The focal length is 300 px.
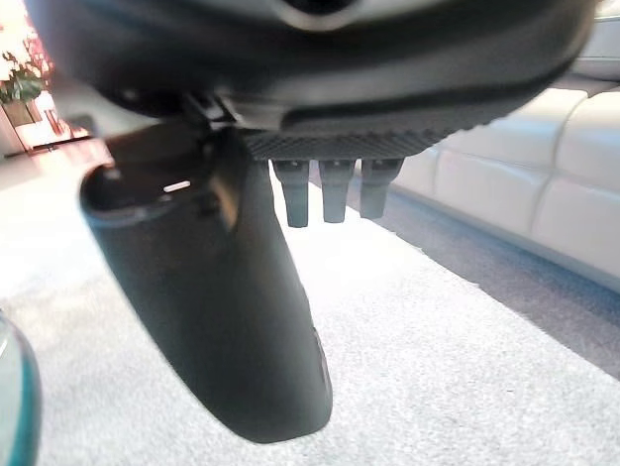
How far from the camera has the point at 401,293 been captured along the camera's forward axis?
65.9 cm

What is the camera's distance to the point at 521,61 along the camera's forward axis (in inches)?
1.76

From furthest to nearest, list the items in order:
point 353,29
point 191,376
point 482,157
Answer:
point 482,157 → point 191,376 → point 353,29

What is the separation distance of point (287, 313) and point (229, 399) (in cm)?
2.4

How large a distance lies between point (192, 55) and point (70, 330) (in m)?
0.93

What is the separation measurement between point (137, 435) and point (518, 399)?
578mm

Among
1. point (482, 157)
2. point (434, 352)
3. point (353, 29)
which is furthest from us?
point (482, 157)

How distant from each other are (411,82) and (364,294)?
2.152 ft

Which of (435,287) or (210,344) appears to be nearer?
(210,344)

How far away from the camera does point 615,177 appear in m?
0.45

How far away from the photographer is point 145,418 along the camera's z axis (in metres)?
0.48

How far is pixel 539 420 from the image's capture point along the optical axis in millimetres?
390

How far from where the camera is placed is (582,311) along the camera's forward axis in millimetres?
544

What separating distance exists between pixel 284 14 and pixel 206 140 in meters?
0.03

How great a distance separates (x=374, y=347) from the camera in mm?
538

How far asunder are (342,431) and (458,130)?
0.47 meters

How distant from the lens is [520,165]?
582mm

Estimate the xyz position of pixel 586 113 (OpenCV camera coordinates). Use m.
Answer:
(0.430, -0.185, 0.467)

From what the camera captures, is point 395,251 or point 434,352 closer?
point 434,352

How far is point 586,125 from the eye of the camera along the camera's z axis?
0.47 meters

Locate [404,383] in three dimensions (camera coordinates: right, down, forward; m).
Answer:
(0.150, 0.239, 0.468)

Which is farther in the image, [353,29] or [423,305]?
[423,305]

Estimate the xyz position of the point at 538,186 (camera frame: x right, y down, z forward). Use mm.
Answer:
(425, -85, 561)
